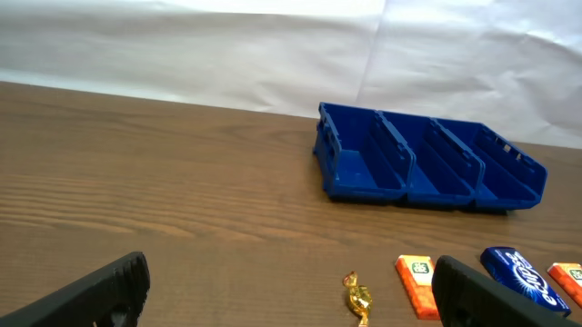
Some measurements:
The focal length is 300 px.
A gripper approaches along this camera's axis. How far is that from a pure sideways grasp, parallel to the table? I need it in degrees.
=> 33
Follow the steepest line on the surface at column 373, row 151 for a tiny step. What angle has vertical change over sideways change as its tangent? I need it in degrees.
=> 86
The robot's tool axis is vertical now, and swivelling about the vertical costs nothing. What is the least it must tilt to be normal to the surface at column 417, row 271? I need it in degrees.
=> 4
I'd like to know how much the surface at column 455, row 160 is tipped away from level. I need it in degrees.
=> 85
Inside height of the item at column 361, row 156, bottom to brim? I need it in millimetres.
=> 76
